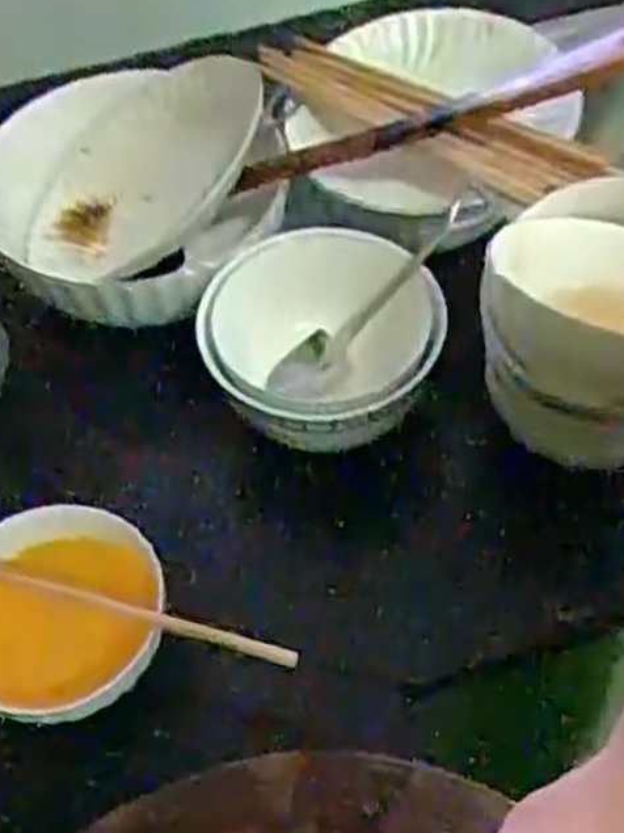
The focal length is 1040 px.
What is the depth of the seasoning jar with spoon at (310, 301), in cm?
60.4
